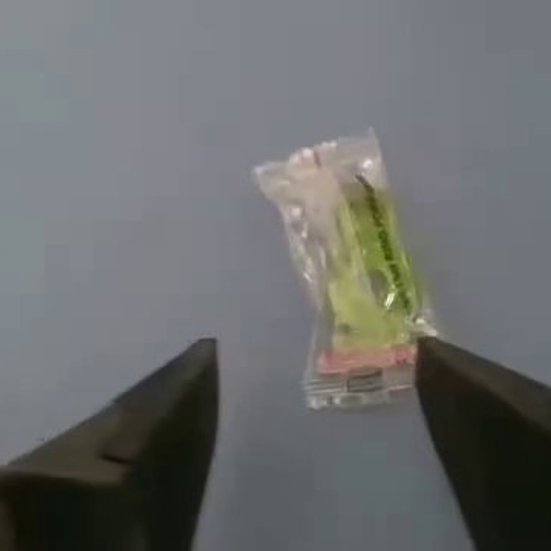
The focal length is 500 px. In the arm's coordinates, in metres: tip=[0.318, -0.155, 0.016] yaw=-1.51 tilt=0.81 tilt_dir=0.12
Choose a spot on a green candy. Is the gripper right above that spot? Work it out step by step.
Green candy: at (360, 260)
Where the gripper would land: (313, 394)
Gap right in the picture ≈ 0.014 m
Gap up in the picture ≈ 0.036 m
Picture right, in the arm's axes = (cos(yaw), sin(yaw)) = (cos(-1.51), sin(-1.51)) = (0.061, -0.998)
Picture up, in the arm's axes = (-sin(yaw), cos(yaw)) = (0.998, 0.061)
Move = gap right * picture right + gap up * picture up = 0.014 * (0.061, -0.998) + 0.036 * (0.998, 0.061) = (0.037, -0.012) m
New position = tip + move = (0.318, -0.155) + (0.037, -0.012) = (0.355, -0.167) m
Length of the move = sqrt(0.037^2 + (-0.012)^2) = 0.039 m
Lined up (within 0.02 m)? 0.039 >= 0.02, so no
